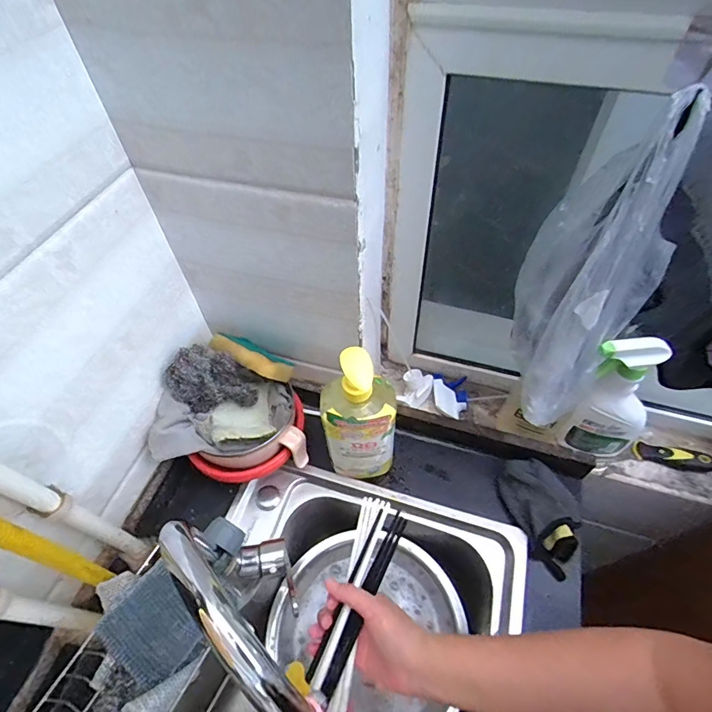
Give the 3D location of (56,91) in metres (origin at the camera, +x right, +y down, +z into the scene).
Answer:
(-0.256, -0.225, 0.362)

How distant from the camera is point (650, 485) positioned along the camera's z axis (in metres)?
0.639

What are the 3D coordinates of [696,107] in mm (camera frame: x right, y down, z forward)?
(272, -199, 339)

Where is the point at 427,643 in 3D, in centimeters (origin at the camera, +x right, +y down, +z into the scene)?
(6.6, 26.3, 38.9)

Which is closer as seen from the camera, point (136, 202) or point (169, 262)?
point (136, 202)

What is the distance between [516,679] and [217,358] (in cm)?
47.2

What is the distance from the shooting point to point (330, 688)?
1.366 feet

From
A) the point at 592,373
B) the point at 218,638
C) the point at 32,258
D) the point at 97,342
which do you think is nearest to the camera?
the point at 218,638

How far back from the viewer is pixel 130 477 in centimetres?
56.7

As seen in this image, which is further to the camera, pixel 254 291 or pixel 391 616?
pixel 254 291

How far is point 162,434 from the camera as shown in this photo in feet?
1.809

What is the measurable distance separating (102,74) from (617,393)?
0.660 meters

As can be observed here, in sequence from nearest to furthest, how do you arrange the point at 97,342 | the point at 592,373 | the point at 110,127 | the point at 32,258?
the point at 32,258 < the point at 110,127 < the point at 97,342 < the point at 592,373

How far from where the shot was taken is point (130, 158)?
44.1cm

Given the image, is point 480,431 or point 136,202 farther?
point 480,431

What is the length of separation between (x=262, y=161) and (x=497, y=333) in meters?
0.554

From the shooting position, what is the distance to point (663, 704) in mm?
309

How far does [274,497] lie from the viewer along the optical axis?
64.3 cm

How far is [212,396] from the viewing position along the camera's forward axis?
584mm

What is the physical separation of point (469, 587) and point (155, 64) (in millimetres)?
704

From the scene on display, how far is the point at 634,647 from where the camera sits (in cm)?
33.3

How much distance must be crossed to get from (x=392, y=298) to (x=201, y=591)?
1.542 ft

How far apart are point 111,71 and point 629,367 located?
0.617 metres
